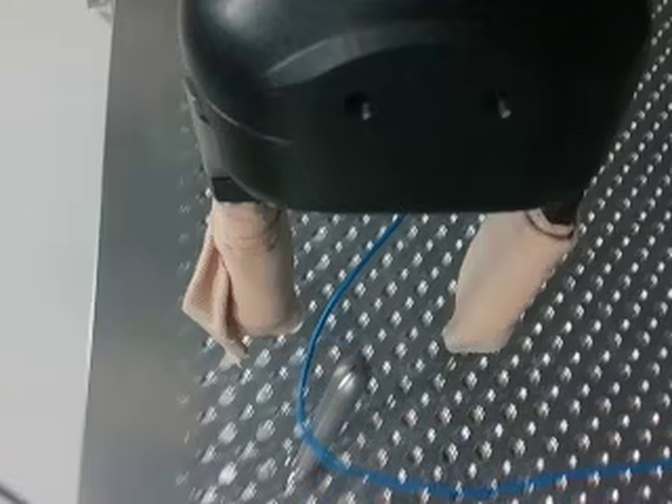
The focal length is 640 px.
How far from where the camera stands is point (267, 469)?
33.1 cm

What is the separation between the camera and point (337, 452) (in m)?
0.340

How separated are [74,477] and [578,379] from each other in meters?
0.287

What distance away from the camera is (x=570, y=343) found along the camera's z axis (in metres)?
0.393

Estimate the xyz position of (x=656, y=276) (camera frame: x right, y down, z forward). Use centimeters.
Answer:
(21.5, 1.6, 42.8)

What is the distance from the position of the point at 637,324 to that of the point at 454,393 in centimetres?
13.5

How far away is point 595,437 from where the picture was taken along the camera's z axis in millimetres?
365

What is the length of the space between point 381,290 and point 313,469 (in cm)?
11.8

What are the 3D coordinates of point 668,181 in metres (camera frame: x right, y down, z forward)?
(0.246, -0.052, 0.473)

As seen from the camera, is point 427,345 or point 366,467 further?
point 427,345

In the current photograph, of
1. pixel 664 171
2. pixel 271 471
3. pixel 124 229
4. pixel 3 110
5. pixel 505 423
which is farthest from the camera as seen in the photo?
pixel 664 171

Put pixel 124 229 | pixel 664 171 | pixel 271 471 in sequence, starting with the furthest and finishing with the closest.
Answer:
pixel 664 171 → pixel 124 229 → pixel 271 471

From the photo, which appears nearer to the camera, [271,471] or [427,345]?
[271,471]

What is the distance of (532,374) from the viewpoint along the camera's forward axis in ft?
1.252

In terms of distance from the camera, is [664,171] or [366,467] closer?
[366,467]

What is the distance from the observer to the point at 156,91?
0.443 m

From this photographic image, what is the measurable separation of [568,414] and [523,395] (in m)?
0.027

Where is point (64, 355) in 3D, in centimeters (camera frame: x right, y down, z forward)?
(-15.2, 5.8, 35.9)

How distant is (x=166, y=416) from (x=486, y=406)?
178 millimetres

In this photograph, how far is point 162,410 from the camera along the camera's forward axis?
33.9 centimetres

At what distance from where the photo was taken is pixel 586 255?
0.429 meters

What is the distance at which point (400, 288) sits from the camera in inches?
15.51

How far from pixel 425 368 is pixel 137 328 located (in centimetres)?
16.6
